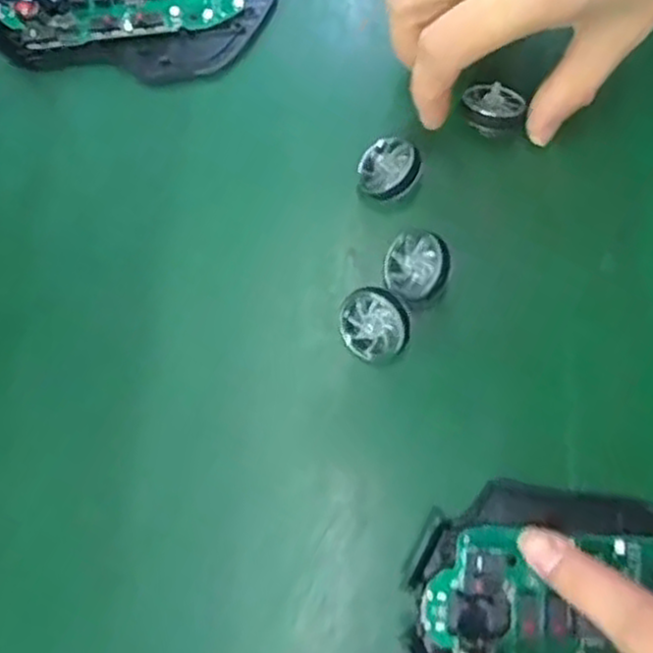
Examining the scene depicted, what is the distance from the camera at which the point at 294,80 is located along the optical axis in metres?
0.302

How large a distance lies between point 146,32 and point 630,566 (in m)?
0.268

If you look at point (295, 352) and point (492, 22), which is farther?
point (295, 352)

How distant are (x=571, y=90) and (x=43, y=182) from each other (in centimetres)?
20.4

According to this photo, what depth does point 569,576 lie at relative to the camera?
256mm

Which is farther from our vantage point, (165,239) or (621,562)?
(165,239)

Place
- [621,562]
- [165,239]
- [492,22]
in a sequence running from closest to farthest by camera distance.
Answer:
1. [492,22]
2. [621,562]
3. [165,239]

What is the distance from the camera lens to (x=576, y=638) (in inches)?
10.70

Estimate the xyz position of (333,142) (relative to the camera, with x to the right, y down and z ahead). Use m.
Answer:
(0.003, -0.077, 0.303)

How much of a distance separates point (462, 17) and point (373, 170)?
71 millimetres

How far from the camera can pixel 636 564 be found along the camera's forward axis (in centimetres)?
27.1

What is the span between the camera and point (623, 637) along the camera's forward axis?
0.794ft

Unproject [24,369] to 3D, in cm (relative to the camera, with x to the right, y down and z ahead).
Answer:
(-10.8, 1.2, 29.3)

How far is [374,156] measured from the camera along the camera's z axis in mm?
281

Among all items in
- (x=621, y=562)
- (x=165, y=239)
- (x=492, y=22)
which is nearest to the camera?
(x=492, y=22)

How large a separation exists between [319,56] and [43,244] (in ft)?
0.429

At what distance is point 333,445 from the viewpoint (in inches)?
11.65

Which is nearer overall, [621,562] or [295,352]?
[621,562]

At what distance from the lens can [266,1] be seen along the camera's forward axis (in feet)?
0.983

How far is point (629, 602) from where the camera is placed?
245 mm

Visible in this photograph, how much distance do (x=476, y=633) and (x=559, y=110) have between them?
183 mm

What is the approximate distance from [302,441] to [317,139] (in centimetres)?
11.7

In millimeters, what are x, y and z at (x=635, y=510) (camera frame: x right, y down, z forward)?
(111, 63, 279)
